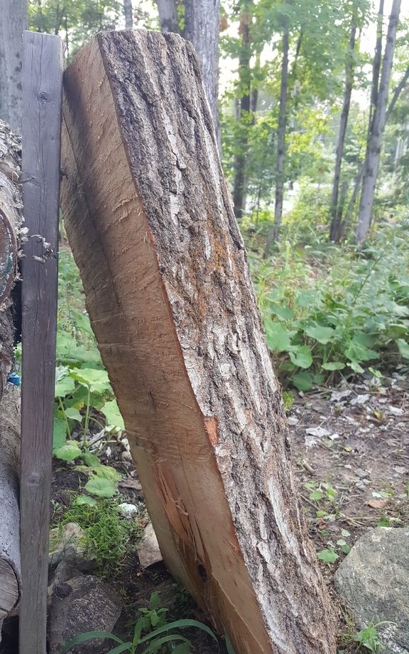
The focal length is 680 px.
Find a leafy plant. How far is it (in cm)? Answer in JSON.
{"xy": [104, 530], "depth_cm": 186.8}
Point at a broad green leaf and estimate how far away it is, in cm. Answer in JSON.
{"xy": [162, 642], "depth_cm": 153.8}
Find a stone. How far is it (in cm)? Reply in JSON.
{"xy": [82, 613], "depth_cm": 163.4}
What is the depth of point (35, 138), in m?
1.366
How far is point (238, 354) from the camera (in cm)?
136.8
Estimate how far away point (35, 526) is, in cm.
144.9
